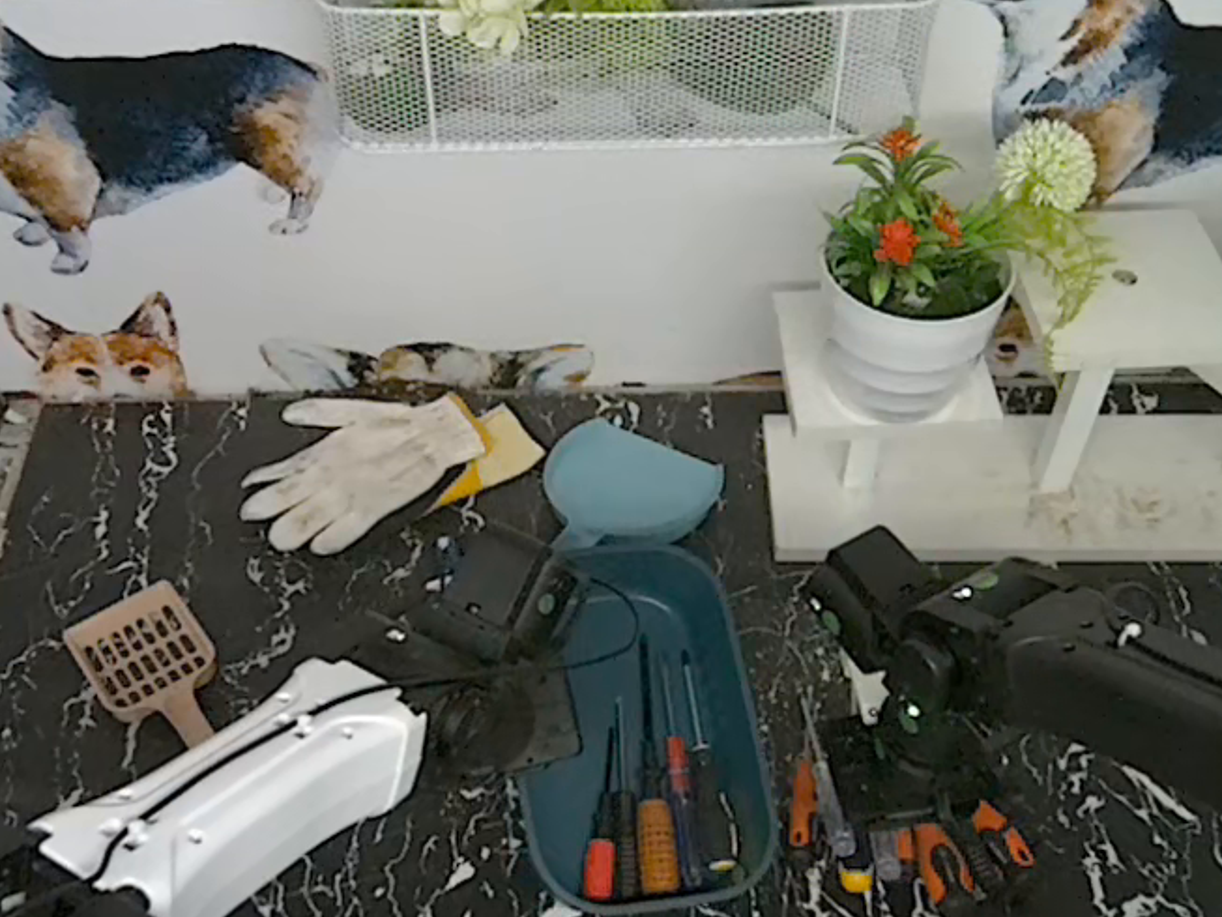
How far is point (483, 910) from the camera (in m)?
0.936
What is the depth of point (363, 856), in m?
0.964
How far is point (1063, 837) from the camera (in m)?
0.970
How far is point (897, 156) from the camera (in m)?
0.893
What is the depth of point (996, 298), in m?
0.921
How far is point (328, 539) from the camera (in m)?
1.108
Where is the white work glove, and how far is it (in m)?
(369, 461), 1.170 m
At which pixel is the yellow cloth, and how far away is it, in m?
(506, 450), 1.189 m
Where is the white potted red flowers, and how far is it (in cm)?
(912, 276), 88.9 cm
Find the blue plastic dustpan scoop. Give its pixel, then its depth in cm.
(605, 485), 117.8 cm
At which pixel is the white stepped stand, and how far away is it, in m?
(1125, 410), 1.234 m
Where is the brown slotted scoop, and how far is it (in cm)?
(150, 652), 107.2 cm
